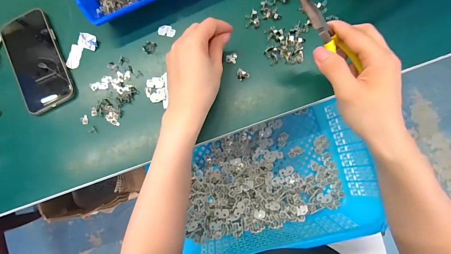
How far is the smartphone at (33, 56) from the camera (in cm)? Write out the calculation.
Opposite edges: (19, 16), (55, 107)
Actual size across the line of sight: about 15.2 cm
Size in the image = sqrt((55 - 19)^2 + (107 - 16)^2) = 98 px
Focal length: about 260 px
Distance from the camera = focal length * actual size / size in the image = 260 * 15.2 / 98 = 40.3 cm
